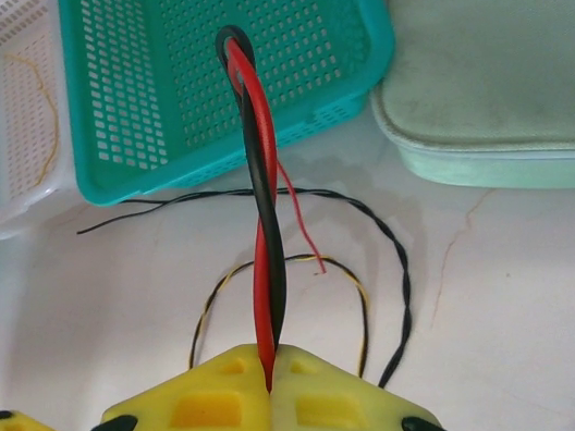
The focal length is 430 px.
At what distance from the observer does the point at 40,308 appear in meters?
0.47

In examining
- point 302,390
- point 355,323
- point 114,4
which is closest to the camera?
point 302,390

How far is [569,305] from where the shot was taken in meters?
0.29

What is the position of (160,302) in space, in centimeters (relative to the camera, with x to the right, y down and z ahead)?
(-12.4, 8.5, 41.1)

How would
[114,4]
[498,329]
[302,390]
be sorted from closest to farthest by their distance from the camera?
[302,390]
[498,329]
[114,4]

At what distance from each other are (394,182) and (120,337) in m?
0.30

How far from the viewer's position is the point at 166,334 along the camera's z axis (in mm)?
402

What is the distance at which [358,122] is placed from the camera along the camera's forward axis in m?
0.37

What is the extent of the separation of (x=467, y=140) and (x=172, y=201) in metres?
0.28

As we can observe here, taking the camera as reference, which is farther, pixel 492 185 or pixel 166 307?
pixel 166 307

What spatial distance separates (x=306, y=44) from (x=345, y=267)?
21.1 centimetres

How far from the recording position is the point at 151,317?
41.2cm

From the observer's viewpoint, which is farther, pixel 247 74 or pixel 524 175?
pixel 524 175

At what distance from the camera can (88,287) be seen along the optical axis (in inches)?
17.71

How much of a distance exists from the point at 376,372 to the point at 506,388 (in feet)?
0.28

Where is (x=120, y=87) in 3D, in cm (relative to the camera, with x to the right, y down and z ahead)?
(-16.2, -12.4, 40.5)

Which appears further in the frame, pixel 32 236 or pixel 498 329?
pixel 32 236

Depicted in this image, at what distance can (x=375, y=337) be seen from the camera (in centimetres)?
33.1

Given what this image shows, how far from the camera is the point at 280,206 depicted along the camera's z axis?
0.38 meters

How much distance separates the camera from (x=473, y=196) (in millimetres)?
323

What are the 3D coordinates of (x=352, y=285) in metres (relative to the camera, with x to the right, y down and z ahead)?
(0.051, 0.056, 0.344)

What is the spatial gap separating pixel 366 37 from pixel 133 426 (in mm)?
268

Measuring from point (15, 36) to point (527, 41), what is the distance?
24.31 inches
